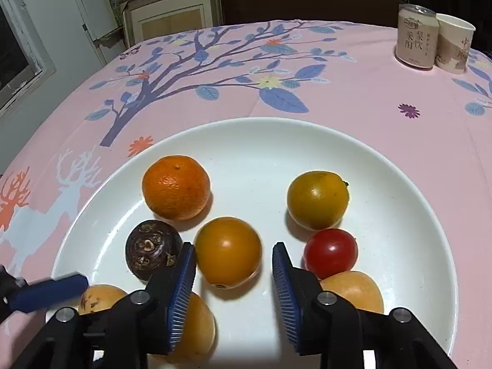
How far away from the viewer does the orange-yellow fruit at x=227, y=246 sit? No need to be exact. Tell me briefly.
The estimated depth of the orange-yellow fruit at x=227, y=246 from the camera is 13 cm.
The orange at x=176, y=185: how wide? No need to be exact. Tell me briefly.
The orange at x=176, y=185 has a width of 5 cm.
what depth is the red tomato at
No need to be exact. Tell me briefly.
The red tomato sits 13 cm from the camera.
